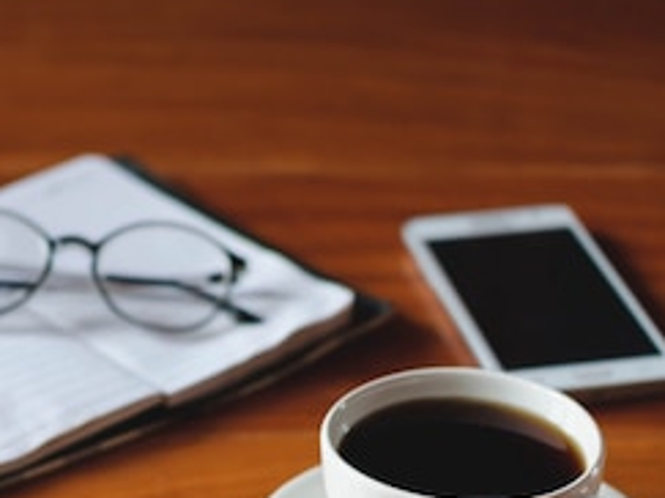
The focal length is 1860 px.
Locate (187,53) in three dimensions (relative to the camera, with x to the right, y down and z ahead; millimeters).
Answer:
(-94, -127, 1215)

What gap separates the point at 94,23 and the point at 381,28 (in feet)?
0.63

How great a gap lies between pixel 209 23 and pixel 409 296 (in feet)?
1.28

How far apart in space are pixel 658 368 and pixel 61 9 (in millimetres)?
581

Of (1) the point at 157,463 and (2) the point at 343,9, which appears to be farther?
(2) the point at 343,9

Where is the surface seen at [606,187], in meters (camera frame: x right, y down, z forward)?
(0.15, -0.03, 1.06)

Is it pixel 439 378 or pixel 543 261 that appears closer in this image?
pixel 439 378

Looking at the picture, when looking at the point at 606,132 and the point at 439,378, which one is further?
the point at 606,132

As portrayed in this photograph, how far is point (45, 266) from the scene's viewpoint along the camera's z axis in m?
0.94

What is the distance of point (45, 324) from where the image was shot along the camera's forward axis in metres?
0.90

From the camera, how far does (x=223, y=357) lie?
0.86 m

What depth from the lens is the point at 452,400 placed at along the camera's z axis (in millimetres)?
734

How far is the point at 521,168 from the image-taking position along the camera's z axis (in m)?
1.07

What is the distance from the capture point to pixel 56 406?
0.81m

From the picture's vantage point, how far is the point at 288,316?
0.88 meters

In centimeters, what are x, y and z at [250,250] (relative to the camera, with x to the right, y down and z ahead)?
(-4, 0, 95)

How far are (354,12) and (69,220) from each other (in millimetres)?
360

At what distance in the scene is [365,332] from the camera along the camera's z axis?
0.90 meters

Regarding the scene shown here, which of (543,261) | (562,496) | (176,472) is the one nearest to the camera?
(562,496)

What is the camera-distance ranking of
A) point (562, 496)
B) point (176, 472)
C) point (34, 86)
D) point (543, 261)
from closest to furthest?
point (562, 496)
point (176, 472)
point (543, 261)
point (34, 86)

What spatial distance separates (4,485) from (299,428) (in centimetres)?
13

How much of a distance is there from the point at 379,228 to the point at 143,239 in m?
0.13

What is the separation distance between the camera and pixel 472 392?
2.41 feet
